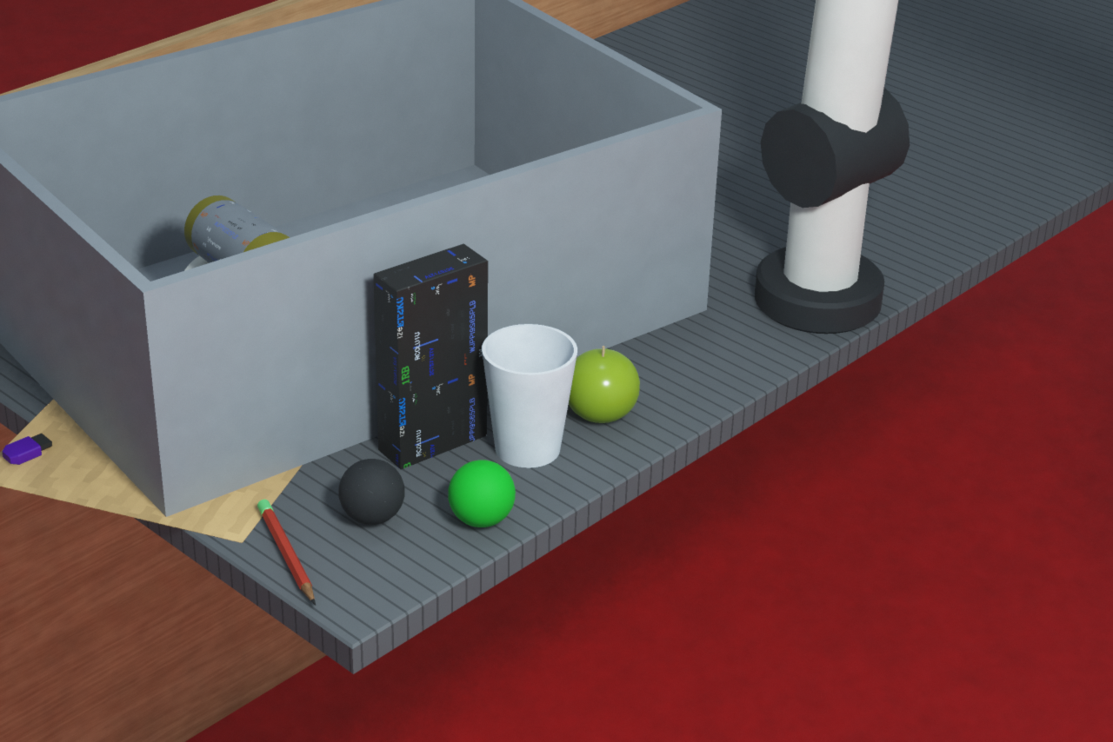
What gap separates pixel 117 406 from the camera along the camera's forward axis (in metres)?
1.70

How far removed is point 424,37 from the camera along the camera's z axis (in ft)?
6.97

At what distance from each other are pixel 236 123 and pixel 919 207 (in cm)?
74.6

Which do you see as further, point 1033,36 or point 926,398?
point 926,398

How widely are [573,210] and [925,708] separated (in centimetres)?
131.1

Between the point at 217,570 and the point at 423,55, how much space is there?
70.3cm

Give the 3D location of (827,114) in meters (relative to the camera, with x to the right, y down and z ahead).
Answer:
(0.253, -0.240, 1.866)

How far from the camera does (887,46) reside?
1.84 meters

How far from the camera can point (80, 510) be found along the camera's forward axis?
8.003 feet

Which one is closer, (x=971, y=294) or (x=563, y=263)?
(x=563, y=263)

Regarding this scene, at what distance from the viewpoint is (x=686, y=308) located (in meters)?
1.98

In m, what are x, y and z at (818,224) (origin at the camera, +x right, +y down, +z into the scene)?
(0.253, -0.141, 1.929)

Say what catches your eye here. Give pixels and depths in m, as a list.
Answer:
- cup (529,396): 1.711 m
- ball (371,491): 1.653 m

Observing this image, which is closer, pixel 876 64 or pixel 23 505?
pixel 876 64

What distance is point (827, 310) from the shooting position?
1947mm

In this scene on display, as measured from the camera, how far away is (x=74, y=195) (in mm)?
1948

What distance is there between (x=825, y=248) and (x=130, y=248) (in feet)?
2.28

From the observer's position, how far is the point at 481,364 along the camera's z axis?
175.6 centimetres
